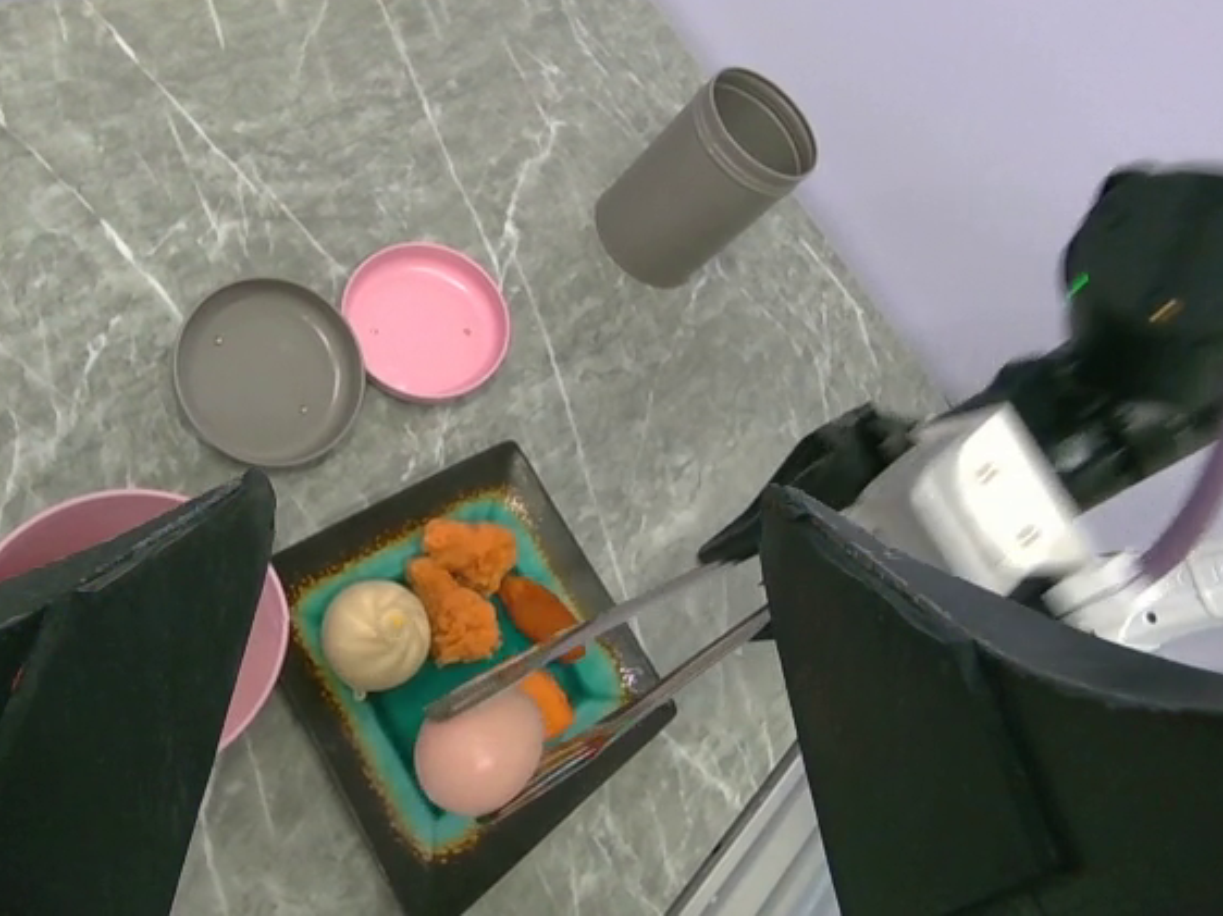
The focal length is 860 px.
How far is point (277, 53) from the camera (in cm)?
63.1
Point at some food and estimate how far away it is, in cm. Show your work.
Pixel: (466, 634)
Edges: (441, 563), (473, 660)
Apparent size = sqrt((473 - 441)^2 + (660 - 563)^2) = 102 px
True size ≈ 5.8 cm
Depth = focal length * true size / apparent size = 860 * 5.8 / 102 = 48.9 cm
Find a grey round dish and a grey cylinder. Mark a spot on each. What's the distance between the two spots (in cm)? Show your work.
Grey round dish: pixel (268, 355), depth ≈ 51.2 cm
Grey cylinder: pixel (736, 149), depth ≈ 59.6 cm
Offset across the image ≈ 33.5 cm
Depth offset = 59.6 - 51.2 = 8.4 cm
Total distance = sqrt(offset across the image^2 + depth offset^2) = sqrt(33.5^2 + 8.4^2) = 34.5 cm
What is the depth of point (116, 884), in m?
0.10
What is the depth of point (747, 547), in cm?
35.8
